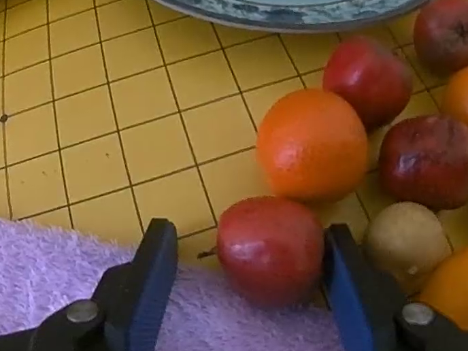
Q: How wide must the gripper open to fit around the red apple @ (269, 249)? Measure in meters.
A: Approx. 0.027 meters
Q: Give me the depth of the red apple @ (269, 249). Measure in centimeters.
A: Approx. 9.9 centimeters
